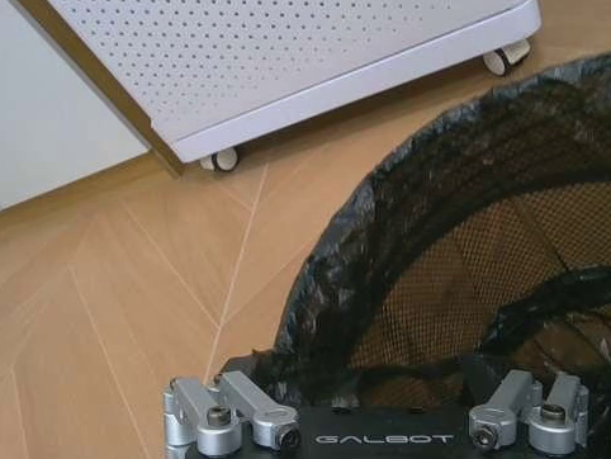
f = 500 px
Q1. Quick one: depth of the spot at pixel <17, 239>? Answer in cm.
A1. 110.1

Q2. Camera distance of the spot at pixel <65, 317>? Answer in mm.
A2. 796

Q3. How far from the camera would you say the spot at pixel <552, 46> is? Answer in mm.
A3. 641

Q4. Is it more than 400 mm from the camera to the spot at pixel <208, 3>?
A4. yes

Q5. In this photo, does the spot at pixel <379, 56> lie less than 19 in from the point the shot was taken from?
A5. no

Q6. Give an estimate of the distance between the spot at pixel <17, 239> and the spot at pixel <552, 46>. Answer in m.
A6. 1.074

